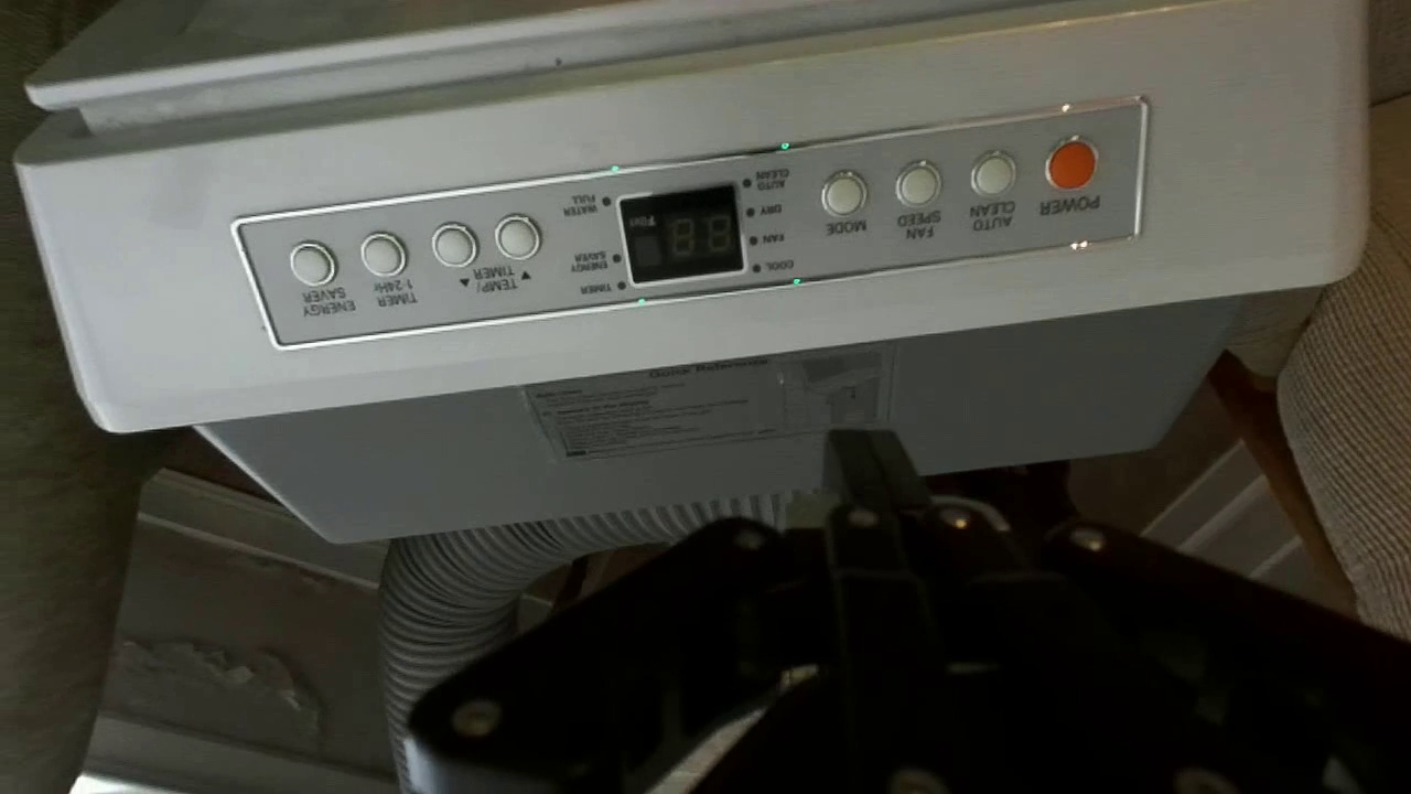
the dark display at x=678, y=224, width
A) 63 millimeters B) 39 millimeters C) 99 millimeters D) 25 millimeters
B)
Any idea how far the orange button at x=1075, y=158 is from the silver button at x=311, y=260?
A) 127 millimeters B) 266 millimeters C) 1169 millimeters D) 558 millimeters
B)
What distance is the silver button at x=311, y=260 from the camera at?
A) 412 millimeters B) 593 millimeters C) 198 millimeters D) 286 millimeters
D)
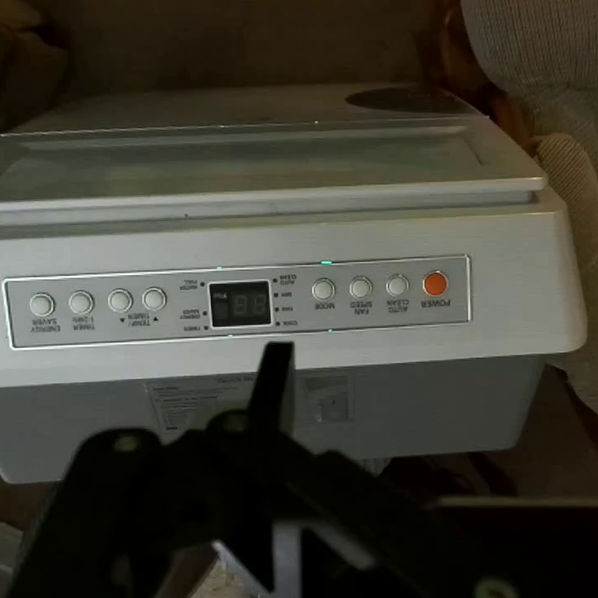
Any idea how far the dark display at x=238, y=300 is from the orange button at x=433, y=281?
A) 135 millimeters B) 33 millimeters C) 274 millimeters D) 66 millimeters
A)
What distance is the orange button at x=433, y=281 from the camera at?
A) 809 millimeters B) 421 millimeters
B)
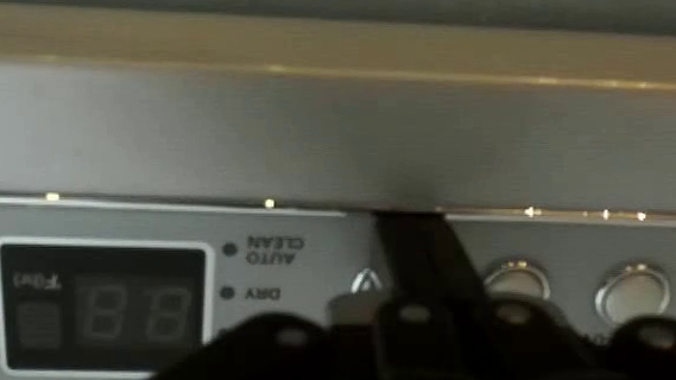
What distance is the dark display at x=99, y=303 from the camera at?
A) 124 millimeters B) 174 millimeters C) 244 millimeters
B)
